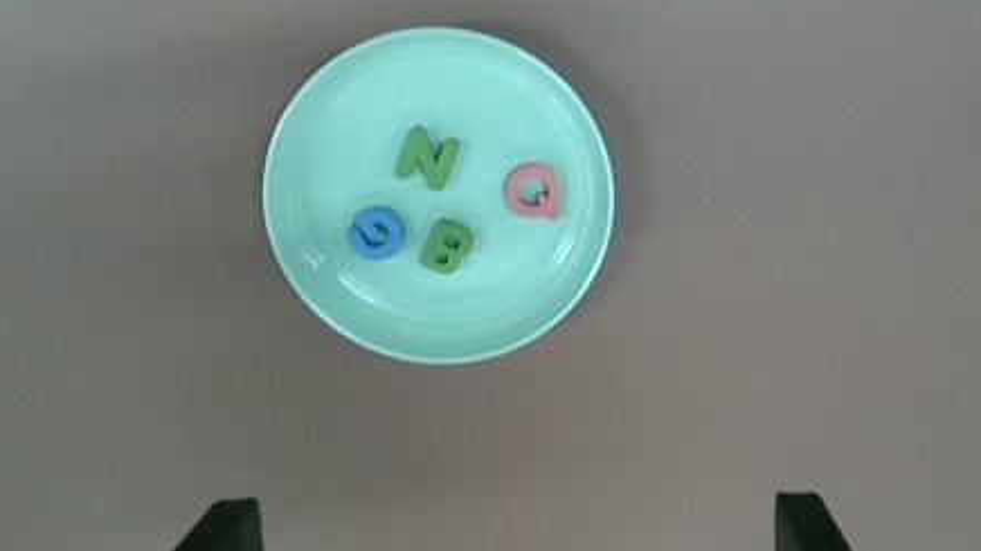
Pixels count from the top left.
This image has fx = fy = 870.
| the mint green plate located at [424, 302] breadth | 197mm |
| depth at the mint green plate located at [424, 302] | 532mm |
